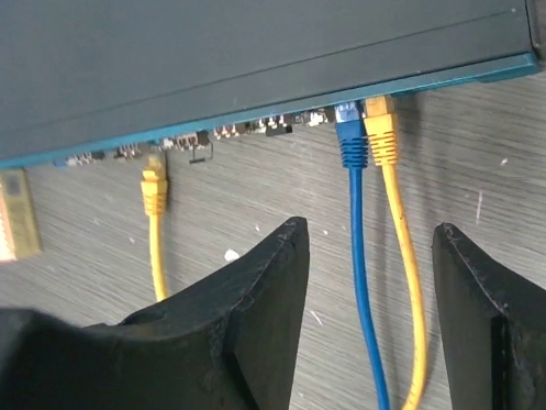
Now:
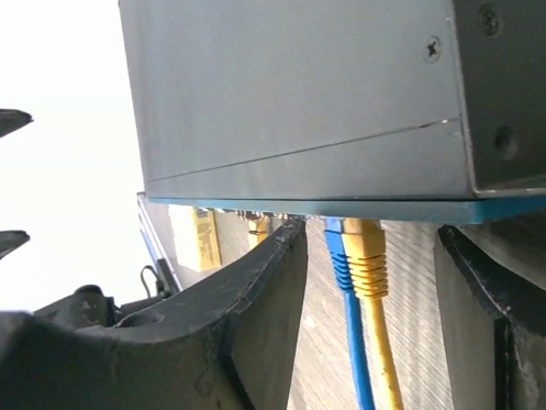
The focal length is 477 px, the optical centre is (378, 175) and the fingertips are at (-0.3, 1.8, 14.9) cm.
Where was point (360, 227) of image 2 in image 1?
[385, 108]
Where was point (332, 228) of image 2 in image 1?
[350, 118]
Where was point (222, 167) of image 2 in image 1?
[183, 90]
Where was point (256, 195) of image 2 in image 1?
[254, 103]
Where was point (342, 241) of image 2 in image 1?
[363, 124]
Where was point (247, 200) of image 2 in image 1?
[232, 114]
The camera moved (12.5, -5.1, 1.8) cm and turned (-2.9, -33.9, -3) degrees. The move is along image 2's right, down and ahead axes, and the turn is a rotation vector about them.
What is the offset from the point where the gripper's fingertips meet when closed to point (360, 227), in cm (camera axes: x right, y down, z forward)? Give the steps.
Match in image 1: (385, 108)
Lens distortion: small
Corrected for the turn = (385, 108) rotated by (2.9, 33.9, 3) degrees = (716, 74)
Parallax in x = 716 - 360 = 356 px
Pixels from centre = 716 - 378 = 338 px
Depth = (focal length × move right - pixels from centre × move ahead) / parallax = (477 × 12.5 - 338 × 1.8) / 356 = (5962.5 - 608.4) / 356 = 5354.1 / 356 = 15.0 cm
Right of the camera = (x - centre x) × depth / focal length = (360 - 378) × 15.0 / 477 = -0.6 cm
Down from the camera = (y - centre y) × depth / focal length = (227 - 175) × 15.0 / 477 = 1.6 cm
From the fingertips = (right, down, depth) - fingertips = (-0.6, 1.6, 15.0) - (-0.3, 1.8, 14.9) = (-0.3, -0.2, 0.1) cm
Between the fingers? yes
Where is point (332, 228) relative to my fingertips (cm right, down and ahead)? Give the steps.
Match in image 1: (350, 118)
Lens distortion: small
Corrected for the turn = (350, 118) rotated by (2.9, 33.9, 3) degrees = (665, 88)
Parallax in x = 665 - 332 = 333 px
Pixels from centre = 665 - 378 = 287 px
Depth = (focal length × move right - pixels from centre × move ahead) / parallax = (477 × 12.5 - 287 × 1.8) / 333 = (5962.5 - 516.6) / 333 = 5445.9 / 333 = 16.4 cm
Right of the camera = (x - centre x) × depth / focal length = (332 - 378) × 16.4 / 477 = -1.6 cm
Down from the camera = (y - centre y) × depth / focal length = (228 - 175) × 16.4 / 477 = 1.8 cm
From the fingertips = (right, down, depth) - fingertips = (-1.6, 1.8, 16.4) - (-0.3, 1.8, 14.9) = (-1.3, 0.0, 1.5) cm
Between the fingers? maybe
